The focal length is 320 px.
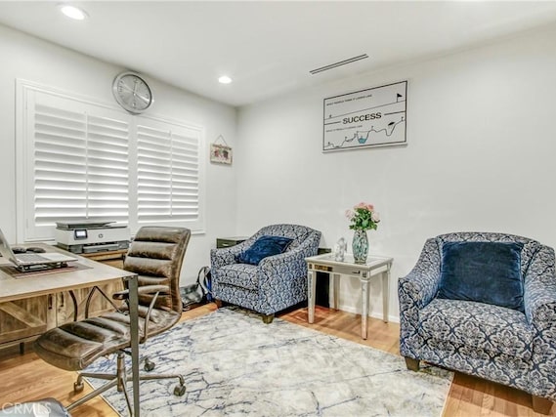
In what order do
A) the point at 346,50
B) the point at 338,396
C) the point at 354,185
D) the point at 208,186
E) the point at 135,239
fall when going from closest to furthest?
the point at 338,396 < the point at 135,239 < the point at 346,50 < the point at 354,185 < the point at 208,186

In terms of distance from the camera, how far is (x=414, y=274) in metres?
2.41

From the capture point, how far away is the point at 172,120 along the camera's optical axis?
387cm

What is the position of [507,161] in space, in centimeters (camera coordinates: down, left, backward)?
(-39, -191, -268)

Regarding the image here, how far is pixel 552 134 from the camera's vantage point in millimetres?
2500

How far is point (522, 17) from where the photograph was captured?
241 centimetres

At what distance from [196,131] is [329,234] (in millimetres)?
2116

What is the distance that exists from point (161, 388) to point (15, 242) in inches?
71.6

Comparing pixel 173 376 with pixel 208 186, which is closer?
pixel 173 376

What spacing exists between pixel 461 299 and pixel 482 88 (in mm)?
1814

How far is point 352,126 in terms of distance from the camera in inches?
139

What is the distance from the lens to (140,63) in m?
3.29

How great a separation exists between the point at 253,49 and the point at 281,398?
2.78 metres

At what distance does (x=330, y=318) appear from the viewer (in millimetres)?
3326

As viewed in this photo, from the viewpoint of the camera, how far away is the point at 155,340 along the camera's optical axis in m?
2.74

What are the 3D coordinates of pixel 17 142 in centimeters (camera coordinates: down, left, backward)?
(-55, 215, -270)

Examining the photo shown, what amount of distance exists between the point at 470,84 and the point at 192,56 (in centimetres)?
255

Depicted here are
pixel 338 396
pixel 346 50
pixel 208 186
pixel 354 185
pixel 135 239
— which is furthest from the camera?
pixel 208 186

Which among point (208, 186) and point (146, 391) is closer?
point (146, 391)

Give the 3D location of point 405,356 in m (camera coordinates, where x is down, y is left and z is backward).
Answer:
(1.02, -0.87, -2.22)

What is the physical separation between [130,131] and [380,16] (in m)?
2.64

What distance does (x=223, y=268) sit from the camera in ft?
11.3

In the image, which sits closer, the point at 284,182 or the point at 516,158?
the point at 516,158
